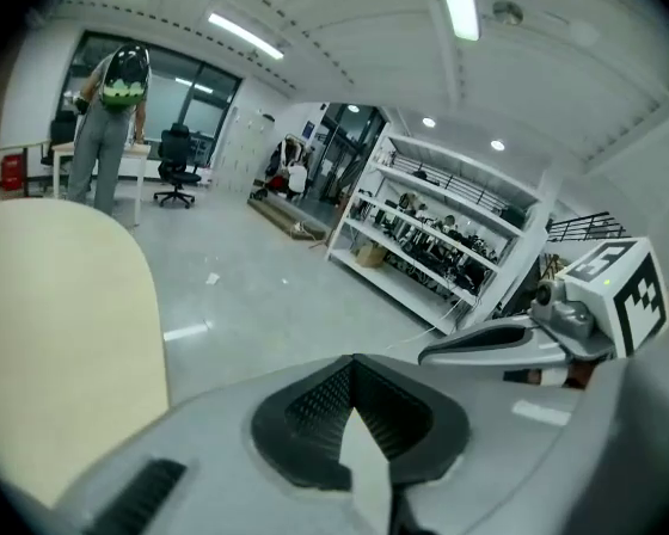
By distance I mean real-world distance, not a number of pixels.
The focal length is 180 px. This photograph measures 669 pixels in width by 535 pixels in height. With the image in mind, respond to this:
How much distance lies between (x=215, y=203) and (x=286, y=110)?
3.01 m

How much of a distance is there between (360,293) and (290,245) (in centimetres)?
121.6

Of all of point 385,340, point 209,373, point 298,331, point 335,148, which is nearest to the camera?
point 209,373

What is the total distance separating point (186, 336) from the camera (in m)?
0.83

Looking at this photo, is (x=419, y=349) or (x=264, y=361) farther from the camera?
(x=419, y=349)

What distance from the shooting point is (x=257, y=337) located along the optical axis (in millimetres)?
1049

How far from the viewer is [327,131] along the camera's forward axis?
16.182 feet

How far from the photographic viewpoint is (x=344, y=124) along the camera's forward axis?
505.2cm

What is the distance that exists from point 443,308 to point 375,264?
1.10 meters

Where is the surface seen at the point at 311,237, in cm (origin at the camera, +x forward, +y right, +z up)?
(304.7, -39.8, 52.0)

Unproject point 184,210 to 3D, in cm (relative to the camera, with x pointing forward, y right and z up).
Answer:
(211.3, -212.4, 78.8)

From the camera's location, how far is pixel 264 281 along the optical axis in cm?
158.8

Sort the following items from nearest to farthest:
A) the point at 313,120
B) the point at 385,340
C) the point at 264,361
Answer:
the point at 264,361
the point at 385,340
the point at 313,120

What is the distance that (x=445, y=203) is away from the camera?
1.99m

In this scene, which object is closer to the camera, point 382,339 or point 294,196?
point 382,339

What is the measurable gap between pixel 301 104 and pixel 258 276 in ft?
15.87

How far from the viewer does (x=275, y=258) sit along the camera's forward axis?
2.04 metres

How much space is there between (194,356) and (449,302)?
8.729ft

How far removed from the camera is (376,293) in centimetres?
227.2

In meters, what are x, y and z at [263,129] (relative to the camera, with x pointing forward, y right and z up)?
(3.245, -1.587, 2.974)

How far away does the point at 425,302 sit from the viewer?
6.996 feet

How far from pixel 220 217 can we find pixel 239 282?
5.168 ft

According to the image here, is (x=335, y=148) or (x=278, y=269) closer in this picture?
(x=278, y=269)
